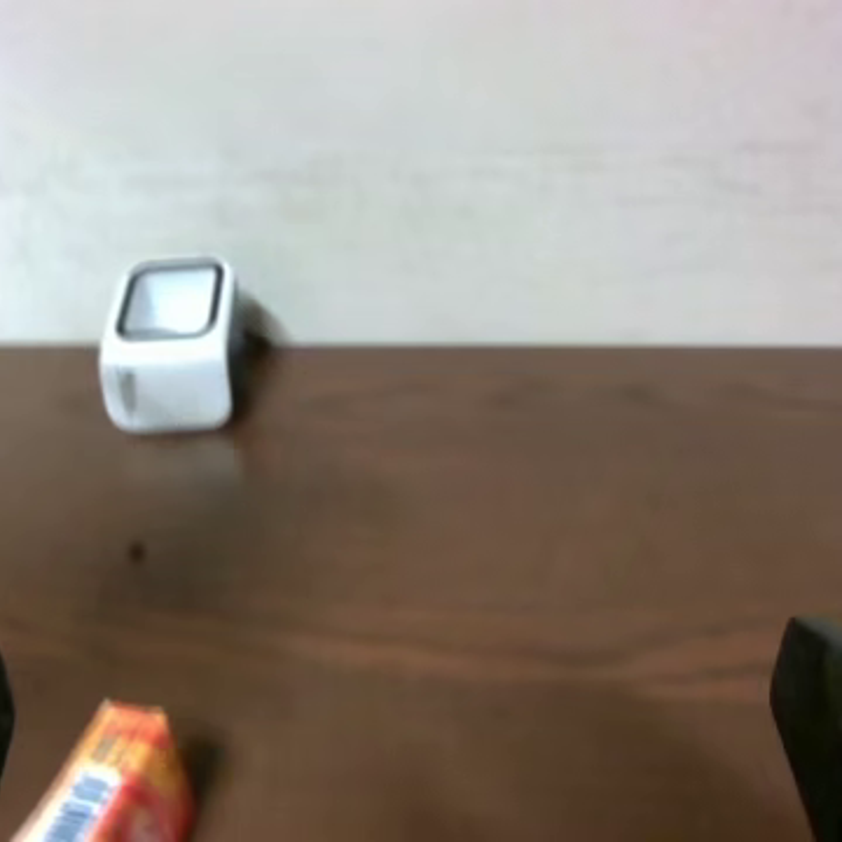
Prompt: Please report the distance between the fingertips and the barcode at (x=90, y=794). [cm]
Response: Approx. 18.5 cm

